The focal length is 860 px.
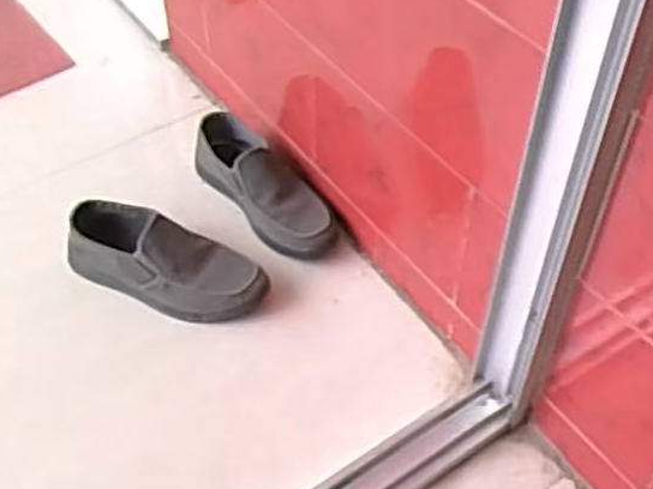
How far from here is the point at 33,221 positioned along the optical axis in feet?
4.01

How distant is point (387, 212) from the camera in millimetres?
1087

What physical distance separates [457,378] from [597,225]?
366 millimetres

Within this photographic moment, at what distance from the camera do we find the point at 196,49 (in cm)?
138.3

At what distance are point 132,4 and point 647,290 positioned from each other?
1.11 metres

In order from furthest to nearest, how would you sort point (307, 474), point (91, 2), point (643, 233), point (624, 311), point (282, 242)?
point (91, 2), point (282, 242), point (307, 474), point (624, 311), point (643, 233)

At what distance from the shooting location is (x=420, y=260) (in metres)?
1.07

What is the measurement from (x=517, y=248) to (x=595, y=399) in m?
0.18

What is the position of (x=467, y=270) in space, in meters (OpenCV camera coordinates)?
(0.162, 0.030, 0.990)

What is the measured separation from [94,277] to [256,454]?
31.8 centimetres

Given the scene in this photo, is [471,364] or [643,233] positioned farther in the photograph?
[471,364]

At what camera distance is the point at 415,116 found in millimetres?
1410

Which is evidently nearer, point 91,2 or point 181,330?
point 181,330

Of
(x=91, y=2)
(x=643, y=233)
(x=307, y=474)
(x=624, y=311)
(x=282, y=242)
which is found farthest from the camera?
(x=91, y=2)

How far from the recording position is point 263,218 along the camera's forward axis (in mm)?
1167

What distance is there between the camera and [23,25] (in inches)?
59.82

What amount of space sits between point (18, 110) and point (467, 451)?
2.909 feet

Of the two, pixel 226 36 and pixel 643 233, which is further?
pixel 226 36

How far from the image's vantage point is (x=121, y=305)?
111.1cm

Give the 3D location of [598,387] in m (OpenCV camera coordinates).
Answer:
(0.279, 0.147, 0.890)

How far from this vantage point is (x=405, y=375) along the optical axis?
3.551ft

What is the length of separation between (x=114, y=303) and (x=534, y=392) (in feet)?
1.75

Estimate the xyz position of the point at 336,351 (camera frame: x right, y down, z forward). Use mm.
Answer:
(13, 137, 1100)
